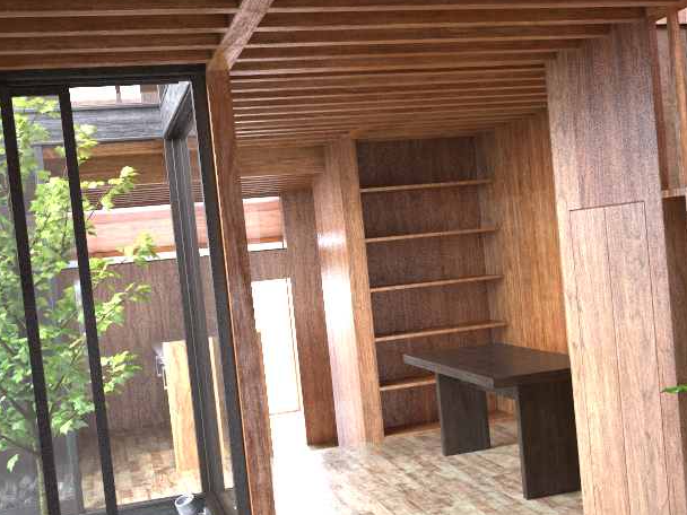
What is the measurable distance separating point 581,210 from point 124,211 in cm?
596

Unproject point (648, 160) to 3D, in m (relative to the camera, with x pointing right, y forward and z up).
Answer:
(1.26, 4.06, 0.40)

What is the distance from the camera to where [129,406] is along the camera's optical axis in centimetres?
964

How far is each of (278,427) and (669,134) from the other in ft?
23.3

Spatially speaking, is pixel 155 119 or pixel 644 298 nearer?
pixel 644 298

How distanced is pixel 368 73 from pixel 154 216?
5.33m

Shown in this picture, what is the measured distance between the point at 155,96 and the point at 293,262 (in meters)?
3.76

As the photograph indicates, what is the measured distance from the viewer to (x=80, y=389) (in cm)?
437

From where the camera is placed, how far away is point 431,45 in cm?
440

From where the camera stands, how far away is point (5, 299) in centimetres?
427

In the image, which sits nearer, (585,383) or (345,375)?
(585,383)

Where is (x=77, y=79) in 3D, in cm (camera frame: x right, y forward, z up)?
(-111, 437, 74)

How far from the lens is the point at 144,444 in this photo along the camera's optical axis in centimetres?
859

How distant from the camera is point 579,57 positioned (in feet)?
15.0

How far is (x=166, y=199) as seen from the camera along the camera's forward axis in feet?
31.6

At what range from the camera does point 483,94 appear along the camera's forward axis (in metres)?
5.86

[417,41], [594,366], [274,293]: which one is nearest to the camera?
[417,41]

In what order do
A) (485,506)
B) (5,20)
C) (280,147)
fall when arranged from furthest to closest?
(280,147), (485,506), (5,20)

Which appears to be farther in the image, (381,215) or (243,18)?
(381,215)

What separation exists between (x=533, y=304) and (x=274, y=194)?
138 inches

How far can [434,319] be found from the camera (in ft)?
26.6

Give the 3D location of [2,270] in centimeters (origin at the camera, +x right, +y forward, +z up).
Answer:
(-139, 427, -6)

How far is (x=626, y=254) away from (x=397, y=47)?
4.41ft
